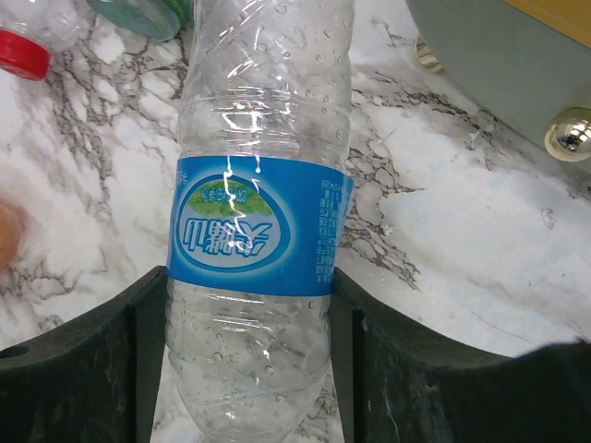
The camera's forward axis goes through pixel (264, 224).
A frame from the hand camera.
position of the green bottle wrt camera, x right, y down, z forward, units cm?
(-6.9, -12.5, 24.1)
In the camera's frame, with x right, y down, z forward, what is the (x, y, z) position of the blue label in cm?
(-0.1, -0.5, 11.6)
